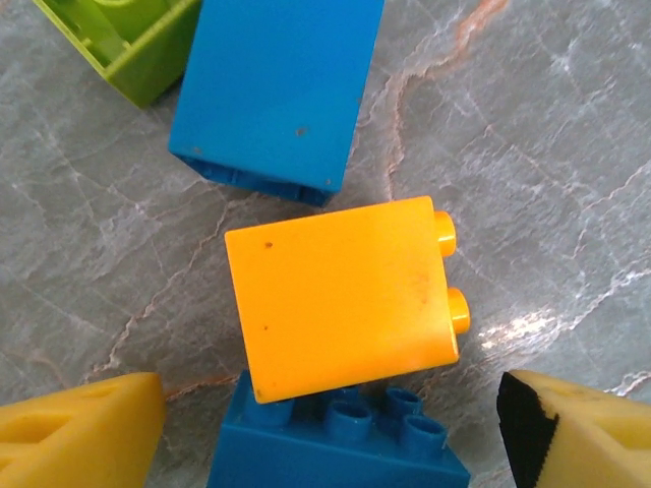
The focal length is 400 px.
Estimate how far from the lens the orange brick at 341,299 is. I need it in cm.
7.2 centimetres
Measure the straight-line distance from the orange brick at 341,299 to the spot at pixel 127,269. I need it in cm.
5.9 centimetres
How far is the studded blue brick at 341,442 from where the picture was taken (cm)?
7.5 centimetres
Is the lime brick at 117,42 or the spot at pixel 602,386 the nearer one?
the lime brick at 117,42
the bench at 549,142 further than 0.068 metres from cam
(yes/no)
yes
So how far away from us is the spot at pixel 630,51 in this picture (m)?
0.109 metres
